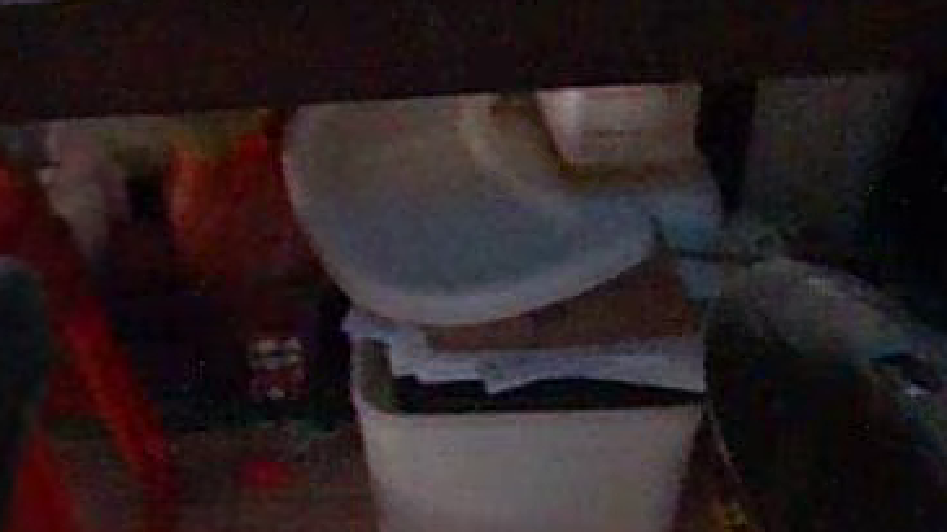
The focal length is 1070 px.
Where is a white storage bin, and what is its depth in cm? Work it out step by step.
Pixel: (483, 481)
Edges: (363, 443), (678, 495)
Size in pixels = √((678 − 363)² + (495 − 443)²) = 319 px
True size ≈ 29.4 cm
Distance = focal length × true size / size in pixels = 1070 × 29.4 / 319 = 98.6 cm
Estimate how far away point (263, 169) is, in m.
1.117
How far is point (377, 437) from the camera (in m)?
0.954
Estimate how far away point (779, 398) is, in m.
0.088
